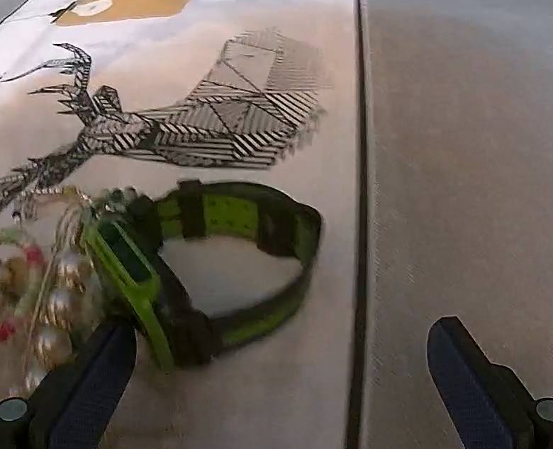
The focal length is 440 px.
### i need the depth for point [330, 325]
13.8 centimeters

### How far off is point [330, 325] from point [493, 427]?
7.2 centimeters

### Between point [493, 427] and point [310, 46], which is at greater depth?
point [310, 46]

